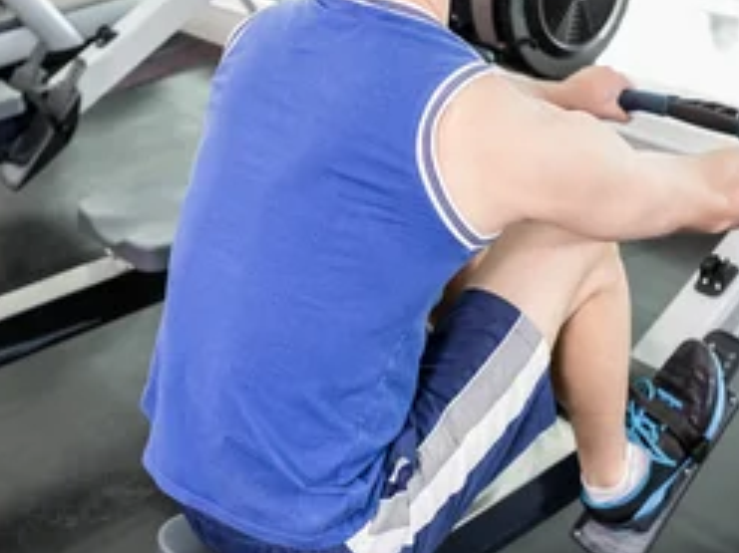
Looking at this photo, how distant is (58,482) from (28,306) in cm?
35

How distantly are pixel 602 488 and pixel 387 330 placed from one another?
647mm

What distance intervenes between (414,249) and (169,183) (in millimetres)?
1736

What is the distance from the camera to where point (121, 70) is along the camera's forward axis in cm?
364

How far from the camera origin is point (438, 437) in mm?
1425

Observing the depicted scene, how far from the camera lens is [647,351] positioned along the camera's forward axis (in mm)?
2138

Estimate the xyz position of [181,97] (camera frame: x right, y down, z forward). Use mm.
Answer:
(-665, -633, 4273)

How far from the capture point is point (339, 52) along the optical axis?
1.17 m

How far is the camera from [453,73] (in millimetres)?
1176

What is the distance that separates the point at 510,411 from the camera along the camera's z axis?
1481 millimetres

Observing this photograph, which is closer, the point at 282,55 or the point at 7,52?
the point at 282,55

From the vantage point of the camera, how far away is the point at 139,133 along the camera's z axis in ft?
13.2

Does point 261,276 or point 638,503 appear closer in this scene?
point 261,276

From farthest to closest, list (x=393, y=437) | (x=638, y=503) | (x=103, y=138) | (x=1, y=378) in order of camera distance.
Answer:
(x=103, y=138) > (x=1, y=378) > (x=638, y=503) > (x=393, y=437)

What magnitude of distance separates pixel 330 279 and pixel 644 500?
2.65 feet

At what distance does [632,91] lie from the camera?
191 cm

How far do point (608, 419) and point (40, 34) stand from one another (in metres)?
2.86

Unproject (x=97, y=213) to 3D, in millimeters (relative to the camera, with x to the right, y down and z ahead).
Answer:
(-591, -137, 2635)

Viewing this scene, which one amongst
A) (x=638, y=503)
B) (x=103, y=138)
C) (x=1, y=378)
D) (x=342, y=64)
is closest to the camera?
(x=342, y=64)

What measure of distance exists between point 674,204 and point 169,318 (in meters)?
0.59

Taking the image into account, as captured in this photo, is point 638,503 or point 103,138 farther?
point 103,138

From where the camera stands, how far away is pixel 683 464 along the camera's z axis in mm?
1848

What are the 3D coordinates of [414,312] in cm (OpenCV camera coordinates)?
(5, 4, 130)
